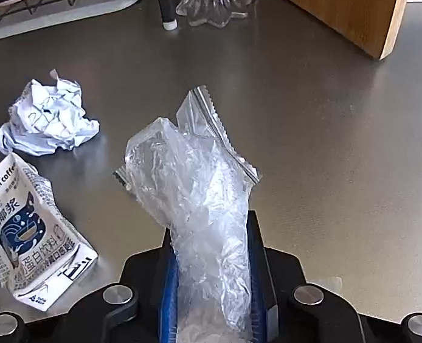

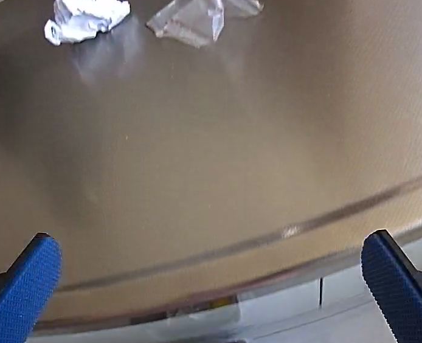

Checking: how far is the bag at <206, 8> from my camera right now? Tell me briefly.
The bag at <206, 8> is at a depth of 22 centimeters.
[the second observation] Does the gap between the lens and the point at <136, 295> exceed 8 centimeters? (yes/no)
Yes.
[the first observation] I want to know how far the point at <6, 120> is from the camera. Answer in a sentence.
Along the camera's viewing axis, the point at <6, 120> is 27 centimeters out.
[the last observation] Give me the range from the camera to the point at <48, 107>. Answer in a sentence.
Relative to the camera, the point at <48, 107> sits at a depth of 26 centimeters.
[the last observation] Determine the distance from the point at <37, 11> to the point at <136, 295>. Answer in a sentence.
The estimated distance from the point at <136, 295> to the point at <37, 11> is 31 centimeters.
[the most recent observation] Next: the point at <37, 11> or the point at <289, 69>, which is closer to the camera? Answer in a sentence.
Between the point at <37, 11> and the point at <289, 69>, the one that comes first in depth is the point at <289, 69>.
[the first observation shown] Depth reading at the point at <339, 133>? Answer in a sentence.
Looking through the camera, the point at <339, 133> is about 23 centimeters away.
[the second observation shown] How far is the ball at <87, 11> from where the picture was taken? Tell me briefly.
The ball at <87, 11> sits 25 centimeters from the camera.
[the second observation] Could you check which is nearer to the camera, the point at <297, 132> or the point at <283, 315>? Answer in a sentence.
Measured from the camera, the closer of the point at <297, 132> and the point at <283, 315> is the point at <297, 132>.
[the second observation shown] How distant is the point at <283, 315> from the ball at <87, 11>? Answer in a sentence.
The actual distance between the ball at <87, 11> and the point at <283, 315> is close to 57 centimeters.
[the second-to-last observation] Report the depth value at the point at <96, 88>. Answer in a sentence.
The point at <96, 88> has a depth from the camera of 27 centimeters.
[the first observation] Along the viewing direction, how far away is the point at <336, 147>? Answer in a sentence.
The distance from the camera to the point at <336, 147> is 23 centimeters.
